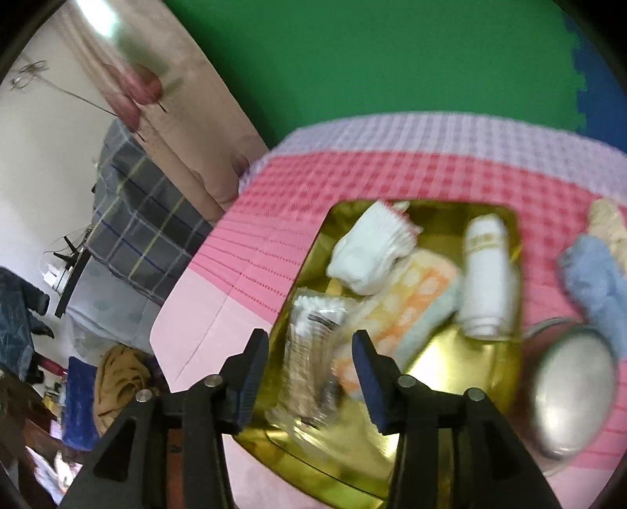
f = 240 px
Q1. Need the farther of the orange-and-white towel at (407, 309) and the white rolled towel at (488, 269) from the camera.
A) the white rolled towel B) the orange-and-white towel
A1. B

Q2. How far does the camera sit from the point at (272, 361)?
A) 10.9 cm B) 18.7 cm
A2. B

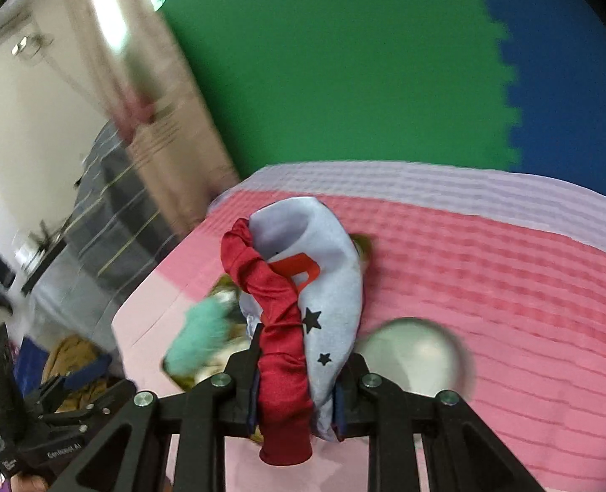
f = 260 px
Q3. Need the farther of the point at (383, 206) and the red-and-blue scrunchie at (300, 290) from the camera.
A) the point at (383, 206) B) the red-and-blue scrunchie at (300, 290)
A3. A

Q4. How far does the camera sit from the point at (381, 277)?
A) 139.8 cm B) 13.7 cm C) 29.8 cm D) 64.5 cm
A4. C

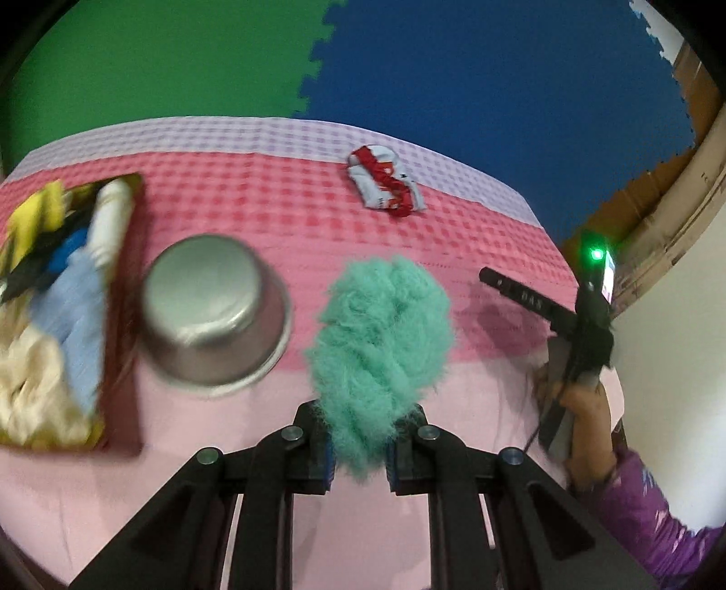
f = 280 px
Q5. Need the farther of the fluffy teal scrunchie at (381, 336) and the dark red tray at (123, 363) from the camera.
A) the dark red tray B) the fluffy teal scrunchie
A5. A

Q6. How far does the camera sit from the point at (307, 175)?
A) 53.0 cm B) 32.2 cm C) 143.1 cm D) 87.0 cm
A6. B

